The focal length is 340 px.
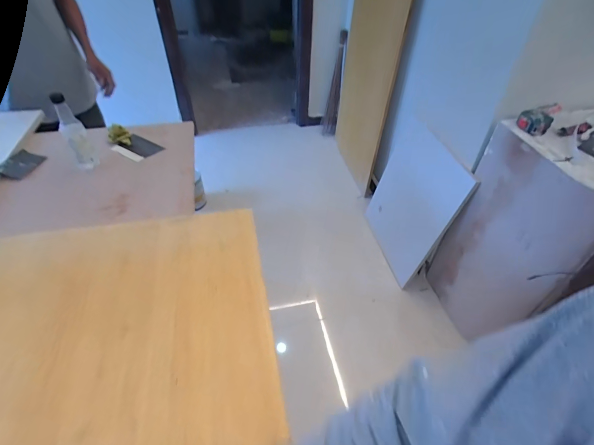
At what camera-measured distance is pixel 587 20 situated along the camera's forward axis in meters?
0.872

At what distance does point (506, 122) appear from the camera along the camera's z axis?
1168mm

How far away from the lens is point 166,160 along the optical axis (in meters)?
1.029

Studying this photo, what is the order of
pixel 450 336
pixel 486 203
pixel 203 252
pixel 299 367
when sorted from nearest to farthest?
pixel 203 252, pixel 486 203, pixel 450 336, pixel 299 367

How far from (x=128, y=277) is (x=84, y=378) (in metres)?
0.197

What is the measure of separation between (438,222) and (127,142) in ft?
4.071

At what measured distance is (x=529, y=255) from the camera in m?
1.057

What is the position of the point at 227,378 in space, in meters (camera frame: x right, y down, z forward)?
(-0.117, 0.263, 0.577)

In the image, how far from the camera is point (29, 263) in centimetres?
70.6

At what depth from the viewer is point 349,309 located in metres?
1.797

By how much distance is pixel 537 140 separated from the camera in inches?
40.13

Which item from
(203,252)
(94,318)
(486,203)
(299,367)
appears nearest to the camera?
(94,318)

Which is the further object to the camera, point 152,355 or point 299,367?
point 299,367

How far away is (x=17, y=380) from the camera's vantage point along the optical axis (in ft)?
1.808

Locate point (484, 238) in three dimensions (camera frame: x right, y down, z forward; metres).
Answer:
(0.656, 0.056, 1.195)

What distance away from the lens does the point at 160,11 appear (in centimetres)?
224.1

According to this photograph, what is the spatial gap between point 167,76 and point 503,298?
231.2 cm

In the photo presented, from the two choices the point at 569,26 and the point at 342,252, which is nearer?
the point at 569,26

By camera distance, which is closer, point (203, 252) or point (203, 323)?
point (203, 323)

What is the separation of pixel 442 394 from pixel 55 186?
104.9 centimetres

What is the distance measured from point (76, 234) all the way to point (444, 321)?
1580 mm

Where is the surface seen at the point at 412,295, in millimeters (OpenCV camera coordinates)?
(570, 358, 1685)

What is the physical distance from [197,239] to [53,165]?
0.535 m
